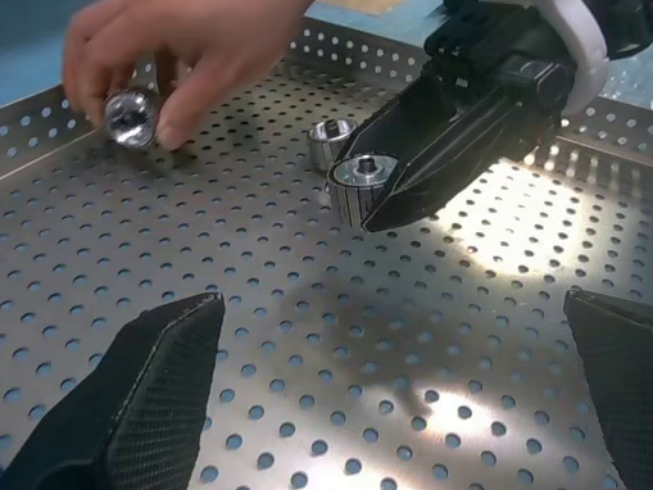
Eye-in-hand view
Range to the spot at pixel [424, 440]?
around 0.192 metres
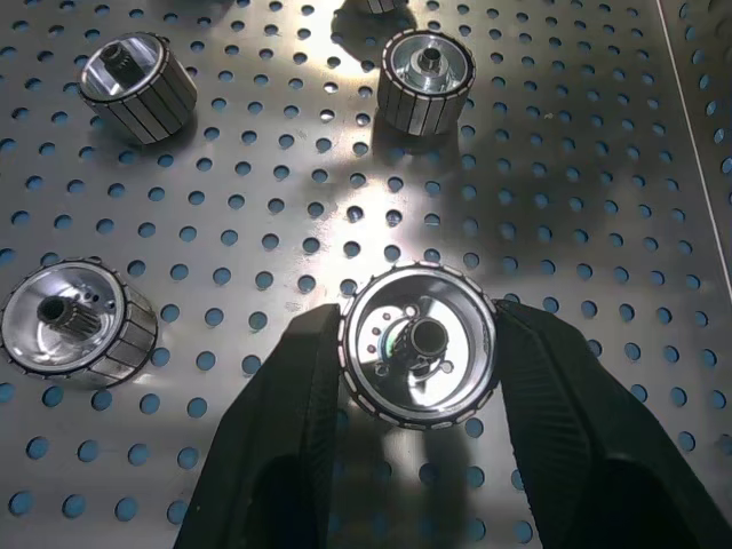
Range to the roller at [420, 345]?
around 0.096 metres
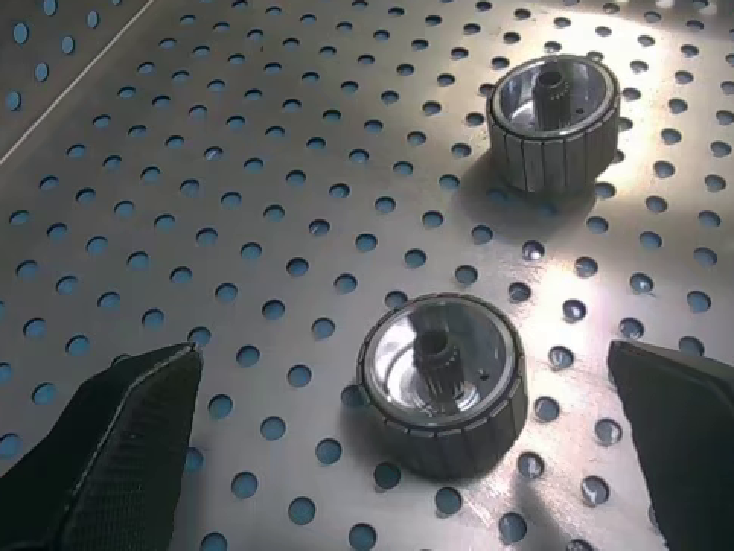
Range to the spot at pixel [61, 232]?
around 0.176 metres
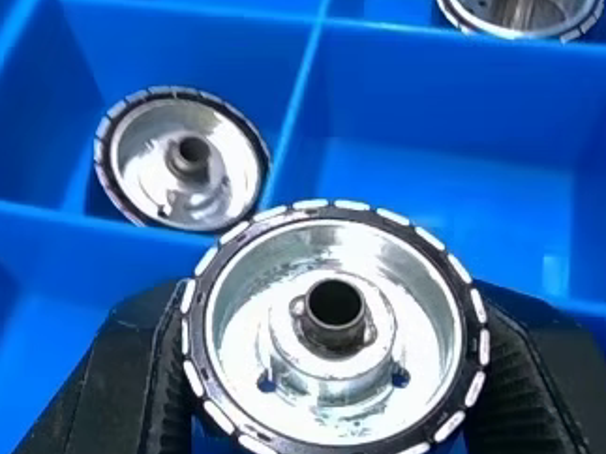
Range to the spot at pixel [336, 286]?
around 0.083 metres
